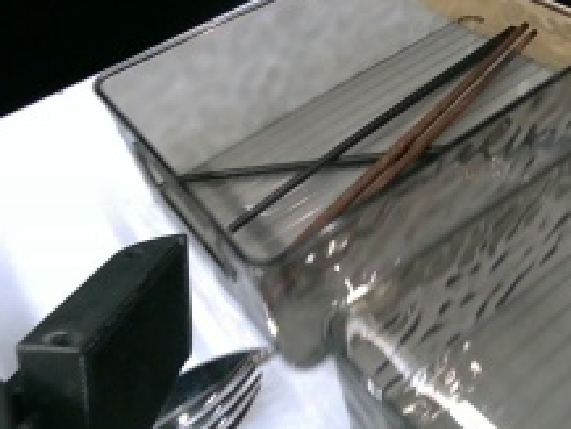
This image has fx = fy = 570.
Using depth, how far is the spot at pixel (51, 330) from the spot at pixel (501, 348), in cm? 20.2 centimeters
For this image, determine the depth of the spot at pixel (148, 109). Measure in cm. 30.6 centimeters
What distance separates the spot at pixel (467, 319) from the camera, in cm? 23.0 centimeters
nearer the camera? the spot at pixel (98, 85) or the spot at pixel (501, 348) The spot at pixel (501, 348)
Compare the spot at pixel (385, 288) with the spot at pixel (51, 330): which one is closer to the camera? The spot at pixel (51, 330)
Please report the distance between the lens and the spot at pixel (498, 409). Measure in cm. 21.2 centimeters
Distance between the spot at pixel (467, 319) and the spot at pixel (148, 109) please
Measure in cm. 19.1 centimeters
